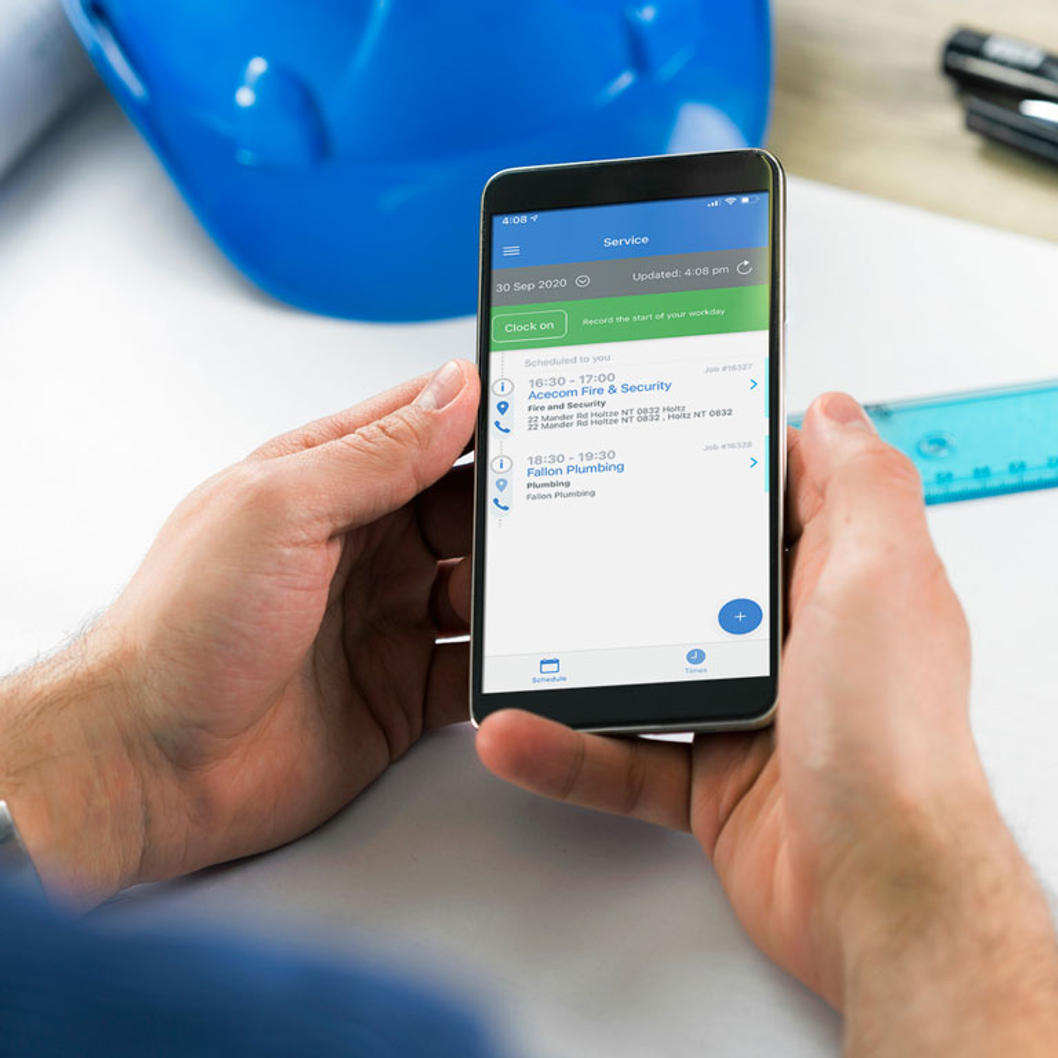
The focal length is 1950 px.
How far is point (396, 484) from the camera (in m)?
0.485
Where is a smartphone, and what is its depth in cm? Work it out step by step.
Pixel: (631, 444)
Edges: (623, 729), (639, 159)
Apparent size = √((639 − 623)² + (729 − 159)²) = 570 px
Actual size ≈ 14.2 cm
Depth = focal length × actual size ÷ apparent size = 1950 × 14.2 ÷ 570 = 48.6 cm
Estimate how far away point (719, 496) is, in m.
0.477
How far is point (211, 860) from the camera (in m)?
0.480
